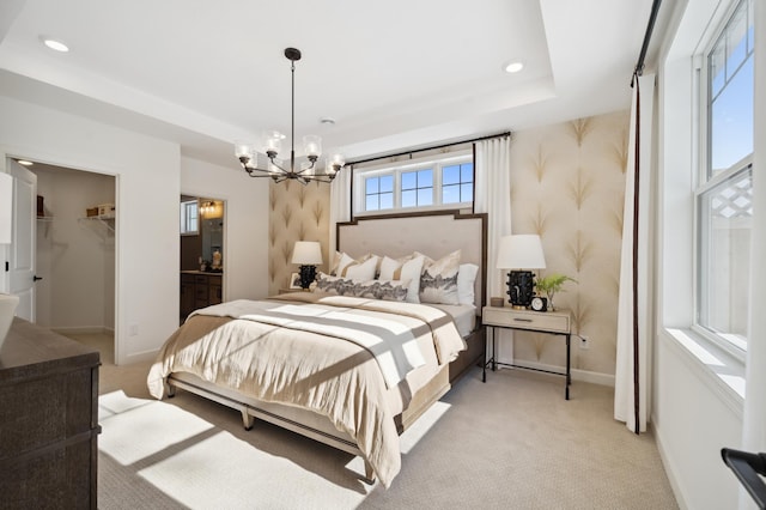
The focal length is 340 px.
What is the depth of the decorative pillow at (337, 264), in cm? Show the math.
Edge pixels: (339, 251), (333, 275)
True size ≈ 30.5 cm
Size in the image = √((339 − 333)² + (275 − 251)²) = 25 px
Depth = focal length × true size / size in the image = 340 × 30.5 / 25 = 414.8 cm
